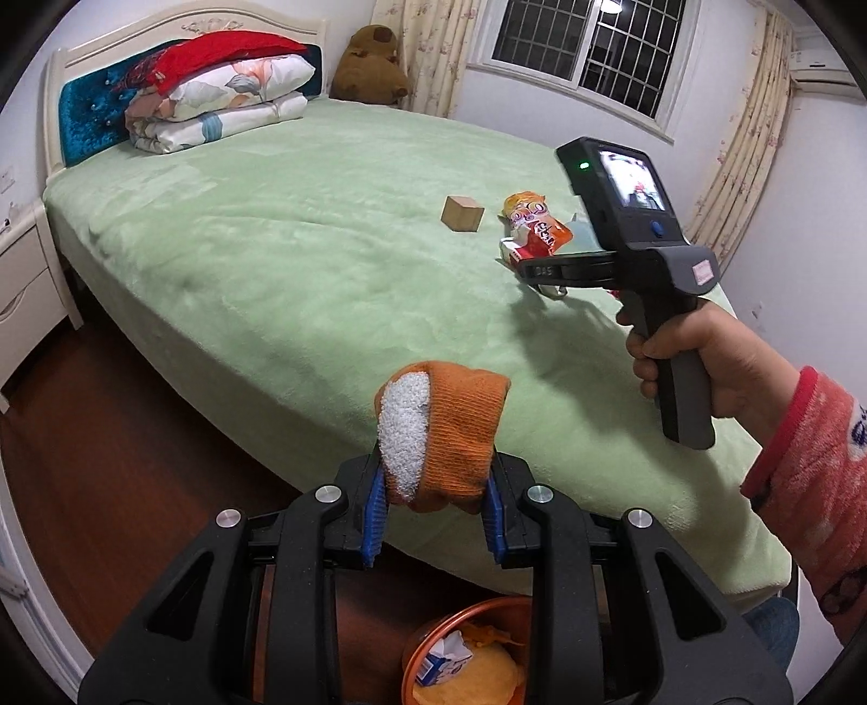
Which vertical direction in the frame gets the small brown box at [461, 213] over to the brown plush bear?
(A) up
(B) down
(A) up
To get to the orange knitted sock, what vertical direction in the photo does the brown plush bear need to move in?
(A) down
(B) up
(A) down
Does the orange knitted sock span more than 5.1cm in width?
(A) No
(B) Yes
(A) No
Tell me whether the brown plush bear has to head closer to the camera or farther from the camera to reach the orange knitted sock.
(A) closer
(B) farther
(A) closer
Would getting the small brown box at [461, 213] to the orange knitted sock involve moving it closer to the camera or farther from the camera?
(A) farther
(B) closer
(B) closer
